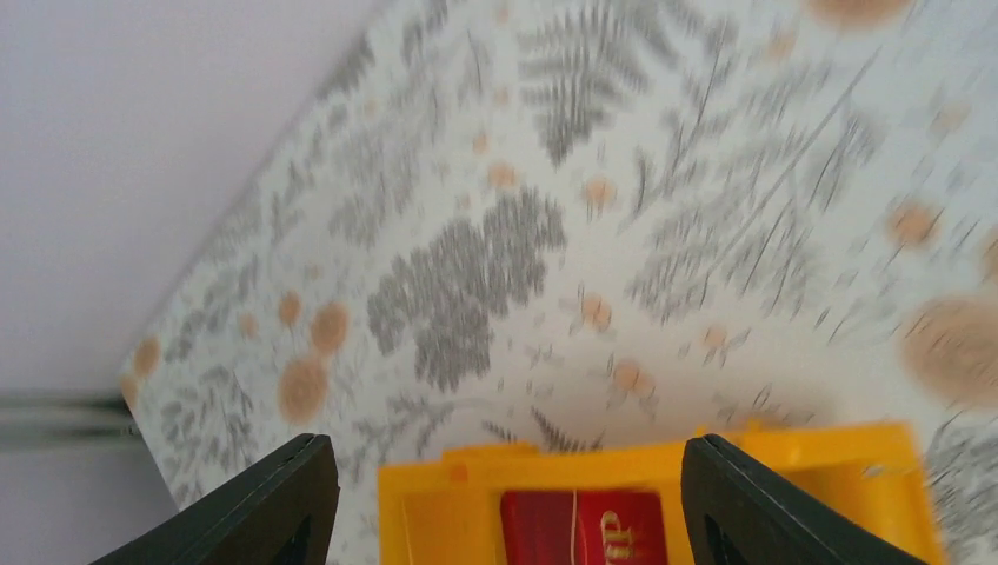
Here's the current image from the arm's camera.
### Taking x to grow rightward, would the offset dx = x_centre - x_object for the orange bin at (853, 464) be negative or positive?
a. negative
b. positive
a.

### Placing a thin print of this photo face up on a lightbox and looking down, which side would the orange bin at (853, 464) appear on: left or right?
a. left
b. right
b.

